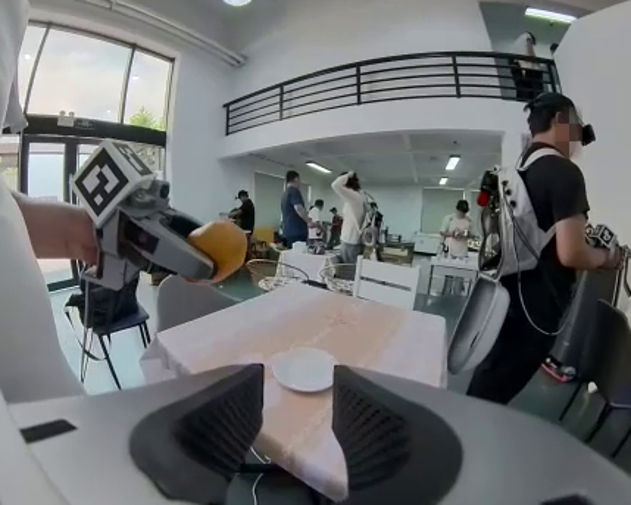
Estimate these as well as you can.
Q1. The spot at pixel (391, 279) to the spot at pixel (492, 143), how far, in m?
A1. About 3.684m, straight-line.

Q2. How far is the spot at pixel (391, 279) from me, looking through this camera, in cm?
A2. Approximately 119.2cm.

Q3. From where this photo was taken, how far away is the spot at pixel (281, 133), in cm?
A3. Its depth is about 393.8cm.

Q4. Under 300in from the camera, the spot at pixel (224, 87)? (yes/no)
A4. yes

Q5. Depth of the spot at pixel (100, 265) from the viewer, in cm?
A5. It's roughly 19.3cm from the lens.

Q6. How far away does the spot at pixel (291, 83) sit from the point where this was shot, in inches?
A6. Depth: 147.3in.

